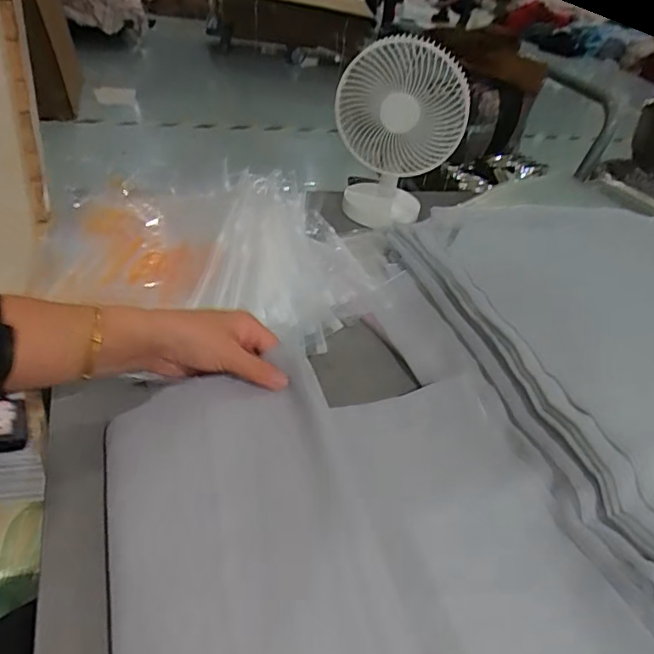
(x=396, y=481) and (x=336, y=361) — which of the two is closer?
(x=396, y=481)

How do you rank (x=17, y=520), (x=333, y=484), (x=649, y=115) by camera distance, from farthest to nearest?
1. (x=649, y=115)
2. (x=17, y=520)
3. (x=333, y=484)

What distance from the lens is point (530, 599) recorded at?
16.73 inches

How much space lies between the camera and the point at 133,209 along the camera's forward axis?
0.788 meters

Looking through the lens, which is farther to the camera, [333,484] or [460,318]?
[460,318]

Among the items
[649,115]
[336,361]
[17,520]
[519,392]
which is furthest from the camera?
[649,115]

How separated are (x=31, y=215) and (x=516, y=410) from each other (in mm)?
631

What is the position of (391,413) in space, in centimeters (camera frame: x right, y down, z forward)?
(6.4, 8.5, 55.5)

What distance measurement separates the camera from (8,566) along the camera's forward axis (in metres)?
0.767

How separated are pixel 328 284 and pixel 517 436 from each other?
0.273m

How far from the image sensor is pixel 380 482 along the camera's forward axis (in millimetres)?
485

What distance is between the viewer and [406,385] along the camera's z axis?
23.10 inches

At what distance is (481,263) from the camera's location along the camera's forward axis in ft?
2.339

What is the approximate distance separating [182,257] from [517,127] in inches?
36.08

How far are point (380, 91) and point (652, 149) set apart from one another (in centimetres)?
82.6

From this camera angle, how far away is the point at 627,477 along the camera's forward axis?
0.460m

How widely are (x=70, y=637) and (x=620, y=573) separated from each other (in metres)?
0.397

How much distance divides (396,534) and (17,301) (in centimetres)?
34.0

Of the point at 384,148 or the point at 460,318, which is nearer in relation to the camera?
the point at 460,318

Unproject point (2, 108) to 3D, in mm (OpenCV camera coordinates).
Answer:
(-365, -246, 632)

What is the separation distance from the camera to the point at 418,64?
0.813 meters

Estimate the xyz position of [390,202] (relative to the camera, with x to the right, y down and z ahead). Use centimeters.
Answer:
(10.4, -20.4, 92.1)

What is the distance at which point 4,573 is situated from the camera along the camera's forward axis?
763 millimetres
